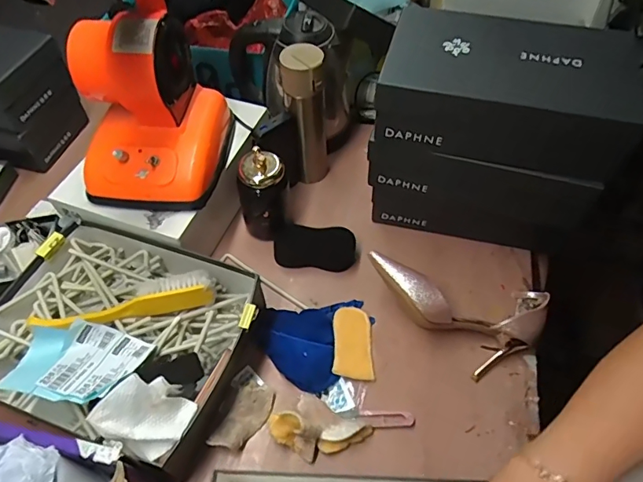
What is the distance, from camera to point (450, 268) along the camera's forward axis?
737mm

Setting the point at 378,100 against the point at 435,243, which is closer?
the point at 378,100

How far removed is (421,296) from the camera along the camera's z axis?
623 millimetres

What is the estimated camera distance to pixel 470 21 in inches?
23.91

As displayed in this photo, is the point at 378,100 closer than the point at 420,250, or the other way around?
the point at 378,100

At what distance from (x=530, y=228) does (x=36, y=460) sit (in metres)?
0.668

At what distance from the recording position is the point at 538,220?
679 millimetres

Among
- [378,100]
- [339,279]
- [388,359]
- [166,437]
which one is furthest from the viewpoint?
[339,279]

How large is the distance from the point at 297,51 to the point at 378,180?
21.7 centimetres

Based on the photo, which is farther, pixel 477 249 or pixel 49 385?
pixel 477 249

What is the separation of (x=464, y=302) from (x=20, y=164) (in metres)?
0.805

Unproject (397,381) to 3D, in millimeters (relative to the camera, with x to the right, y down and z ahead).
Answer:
(102, 189, 638)

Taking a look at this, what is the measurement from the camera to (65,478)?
0.451m

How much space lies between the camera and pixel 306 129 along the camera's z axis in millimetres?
763

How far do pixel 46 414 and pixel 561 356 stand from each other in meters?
1.232

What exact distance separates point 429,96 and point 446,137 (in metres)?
0.066

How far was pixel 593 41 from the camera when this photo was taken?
0.622 metres

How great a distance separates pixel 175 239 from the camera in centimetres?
66.1

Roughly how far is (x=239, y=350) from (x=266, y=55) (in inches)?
19.07

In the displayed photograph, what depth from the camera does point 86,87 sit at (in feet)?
2.061

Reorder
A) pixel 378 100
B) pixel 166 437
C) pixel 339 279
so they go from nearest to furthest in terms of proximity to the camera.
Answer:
pixel 166 437
pixel 378 100
pixel 339 279

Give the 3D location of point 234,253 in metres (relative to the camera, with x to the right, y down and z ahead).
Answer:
(-0.139, 0.019, 0.760)

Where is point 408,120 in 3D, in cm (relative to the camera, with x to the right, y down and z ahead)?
(10.7, -14.8, 58.6)
